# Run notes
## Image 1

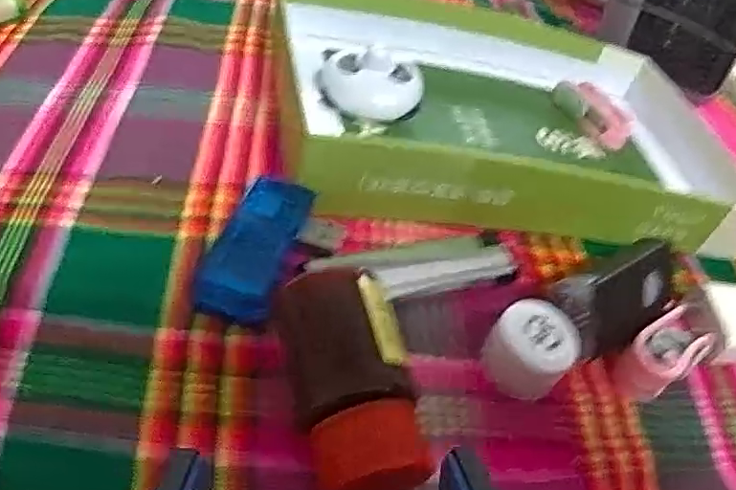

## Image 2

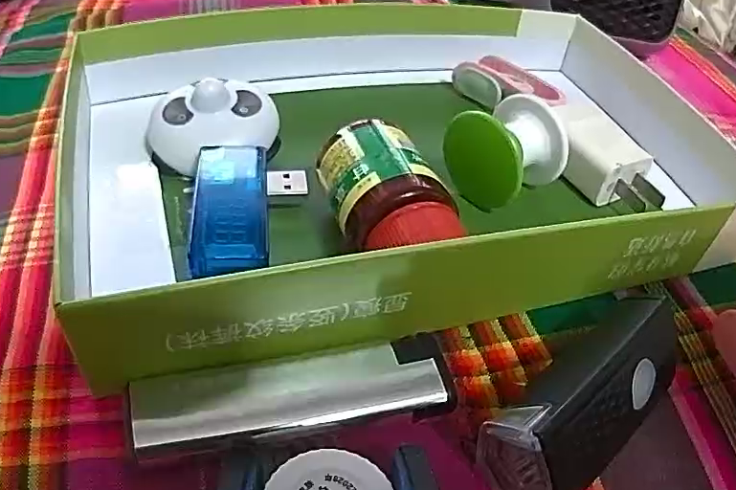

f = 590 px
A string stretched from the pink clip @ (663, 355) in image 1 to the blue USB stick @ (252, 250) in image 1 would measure 5.7in.
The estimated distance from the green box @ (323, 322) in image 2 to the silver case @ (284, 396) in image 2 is 0.8in.
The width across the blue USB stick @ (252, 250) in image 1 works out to 0.9in.
